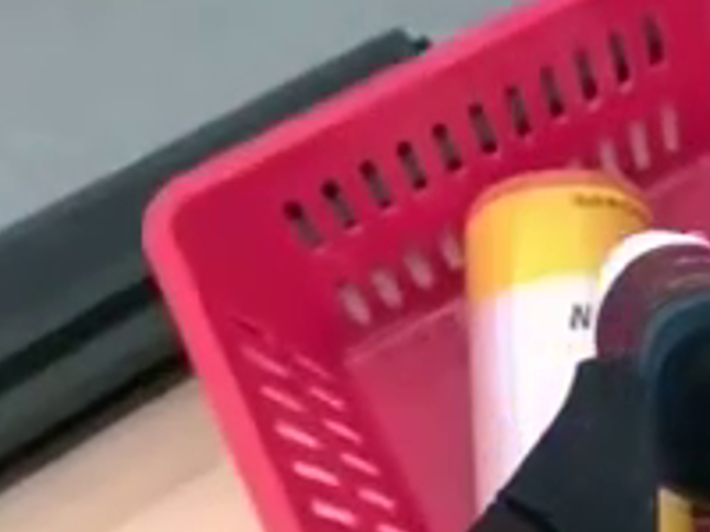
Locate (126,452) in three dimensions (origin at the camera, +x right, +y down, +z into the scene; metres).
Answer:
(-0.041, 0.035, 0.234)

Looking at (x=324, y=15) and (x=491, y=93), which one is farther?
(x=324, y=15)

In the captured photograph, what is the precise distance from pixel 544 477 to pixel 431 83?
116 millimetres

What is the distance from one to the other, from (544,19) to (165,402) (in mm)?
106

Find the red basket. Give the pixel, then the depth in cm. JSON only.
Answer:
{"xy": [392, 228], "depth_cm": 20.7}

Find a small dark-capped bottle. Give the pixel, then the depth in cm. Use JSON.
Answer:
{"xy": [690, 342], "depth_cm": 9.7}

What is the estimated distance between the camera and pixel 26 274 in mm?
669

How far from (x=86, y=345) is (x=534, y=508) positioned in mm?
164

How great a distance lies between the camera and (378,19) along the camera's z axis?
1.286m

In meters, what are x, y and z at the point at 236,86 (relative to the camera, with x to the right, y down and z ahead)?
(-0.122, -0.196, 1.297)

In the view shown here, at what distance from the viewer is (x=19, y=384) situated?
8.97 inches

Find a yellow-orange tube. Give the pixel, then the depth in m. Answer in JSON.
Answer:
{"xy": [548, 320], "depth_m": 0.184}

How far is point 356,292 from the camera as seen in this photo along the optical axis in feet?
0.705

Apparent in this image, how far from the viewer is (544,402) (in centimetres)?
18.0

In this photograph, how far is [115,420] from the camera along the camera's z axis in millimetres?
235

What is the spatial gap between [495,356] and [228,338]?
42 mm

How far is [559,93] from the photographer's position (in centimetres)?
19.7

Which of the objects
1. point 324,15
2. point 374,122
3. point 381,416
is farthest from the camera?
point 324,15

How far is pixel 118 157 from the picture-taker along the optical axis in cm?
129.6
